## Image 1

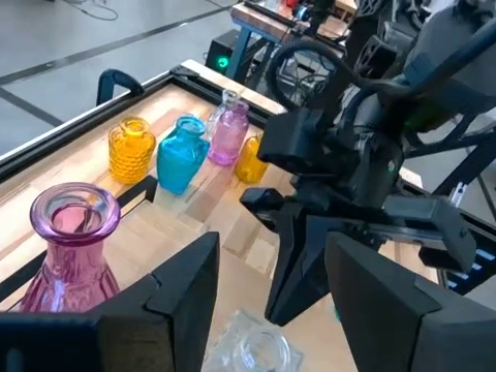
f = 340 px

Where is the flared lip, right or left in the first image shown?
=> Left.
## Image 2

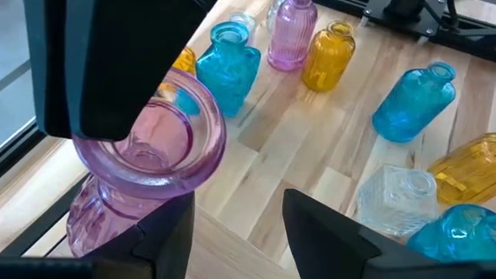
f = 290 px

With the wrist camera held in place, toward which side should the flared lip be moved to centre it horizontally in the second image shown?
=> Right.
